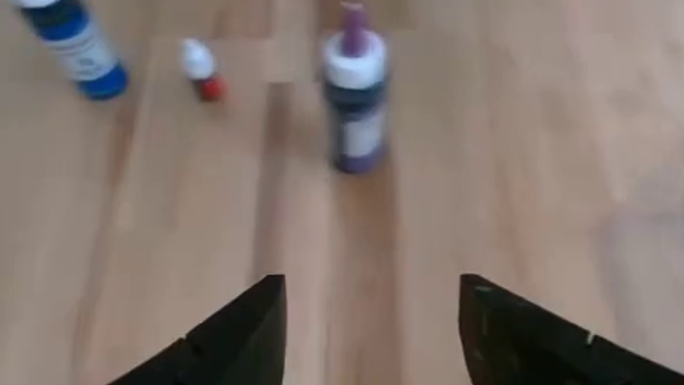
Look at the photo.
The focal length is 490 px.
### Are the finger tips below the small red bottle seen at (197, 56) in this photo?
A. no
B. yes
B.

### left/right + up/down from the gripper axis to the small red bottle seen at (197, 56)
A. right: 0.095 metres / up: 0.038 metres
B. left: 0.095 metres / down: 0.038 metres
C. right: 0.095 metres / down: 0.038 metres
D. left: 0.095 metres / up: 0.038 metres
D.

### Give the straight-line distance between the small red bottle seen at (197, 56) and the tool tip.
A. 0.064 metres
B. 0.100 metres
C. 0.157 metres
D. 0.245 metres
D.

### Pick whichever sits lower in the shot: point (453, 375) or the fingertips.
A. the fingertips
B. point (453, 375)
B.

